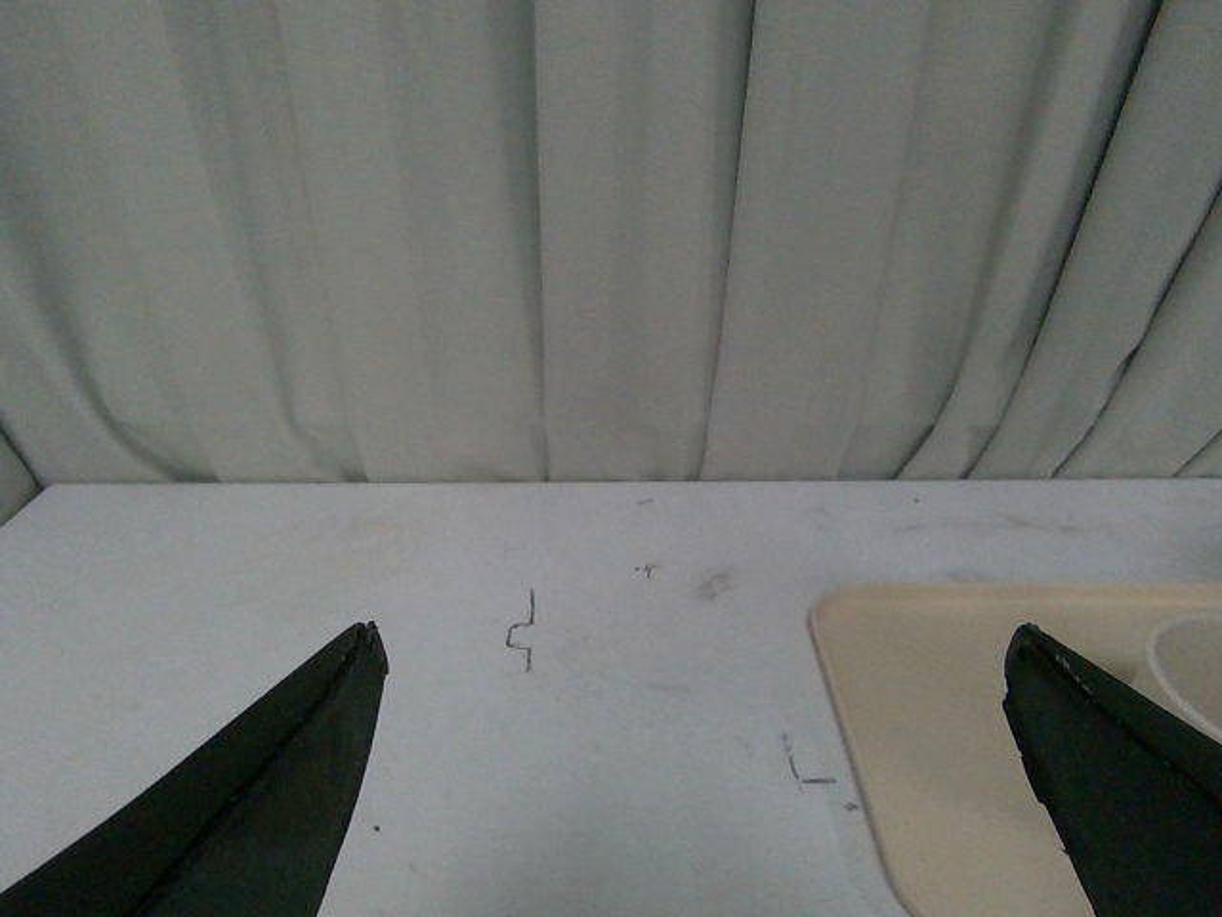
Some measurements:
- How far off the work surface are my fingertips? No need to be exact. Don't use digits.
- Twenty-six centimetres.
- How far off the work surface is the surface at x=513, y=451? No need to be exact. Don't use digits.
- Four centimetres.
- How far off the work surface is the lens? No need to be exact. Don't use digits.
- Thirty-three centimetres.
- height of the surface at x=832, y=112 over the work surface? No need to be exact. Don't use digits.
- Twenty-eight centimetres.
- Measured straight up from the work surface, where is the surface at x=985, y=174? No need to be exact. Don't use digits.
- Twenty-five centimetres.
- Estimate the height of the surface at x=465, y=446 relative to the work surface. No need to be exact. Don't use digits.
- Four centimetres.
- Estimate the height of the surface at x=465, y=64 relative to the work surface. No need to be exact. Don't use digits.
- Thirty-one centimetres.
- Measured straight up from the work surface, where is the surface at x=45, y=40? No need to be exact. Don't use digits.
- Thirty-two centimetres.
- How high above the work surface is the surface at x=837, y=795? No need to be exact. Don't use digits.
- Zero centimetres.
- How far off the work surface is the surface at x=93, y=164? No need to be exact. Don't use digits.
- Twenty-five centimetres.
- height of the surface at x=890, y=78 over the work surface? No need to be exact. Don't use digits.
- Thirty centimetres.
